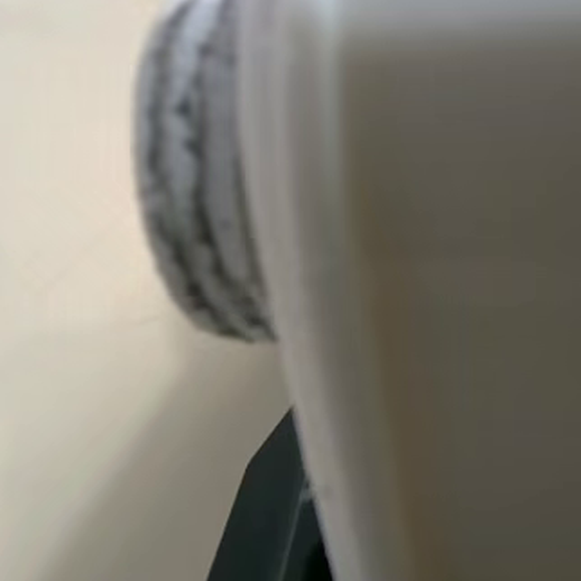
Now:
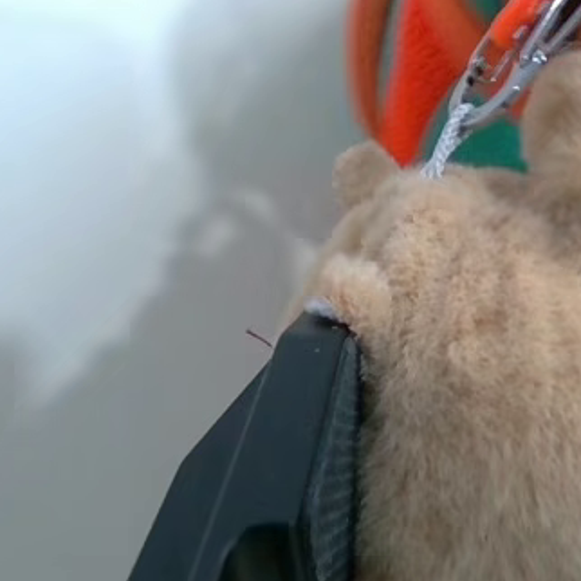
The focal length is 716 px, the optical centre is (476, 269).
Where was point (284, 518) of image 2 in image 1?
on the gripper
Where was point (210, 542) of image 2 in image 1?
on the gripper
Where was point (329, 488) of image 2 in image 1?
on the gripper
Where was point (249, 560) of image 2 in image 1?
on the gripper
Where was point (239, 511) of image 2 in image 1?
on the gripper
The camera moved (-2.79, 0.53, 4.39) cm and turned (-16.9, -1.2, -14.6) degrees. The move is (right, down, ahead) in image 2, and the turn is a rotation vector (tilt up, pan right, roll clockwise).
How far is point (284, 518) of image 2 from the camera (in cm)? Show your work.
Match in image 1: it moves with the camera, so can't triangulate
Depth ~ 6.0 cm
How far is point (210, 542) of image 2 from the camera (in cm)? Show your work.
Match in image 1: it moves with the camera, so can't triangulate
Depth ~ 6.0 cm
